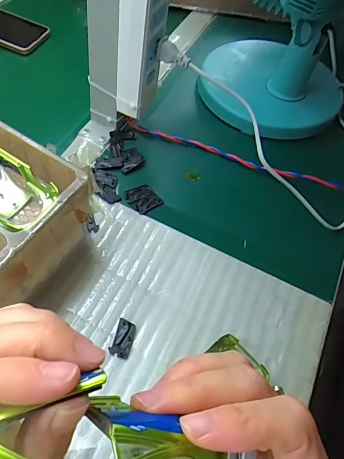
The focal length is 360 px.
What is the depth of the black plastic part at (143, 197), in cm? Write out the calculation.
Edge pixels: (123, 193), (163, 203)
Actual span ≈ 4.7 cm
Span in the image = √((163 − 123)² + (203 − 193)²) = 41 px
Depth = focal length × actual span ÷ span in the image = 360 × 4.7 ÷ 41 = 41.3 cm
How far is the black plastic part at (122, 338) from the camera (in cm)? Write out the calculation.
Edge pixels: (130, 322), (117, 357)
Actual span ≈ 3.4 cm
Span in the image = √((130 − 117)² + (357 − 322)²) = 37 px
Depth = focal length × actual span ÷ span in the image = 360 × 3.4 ÷ 37 = 33.1 cm
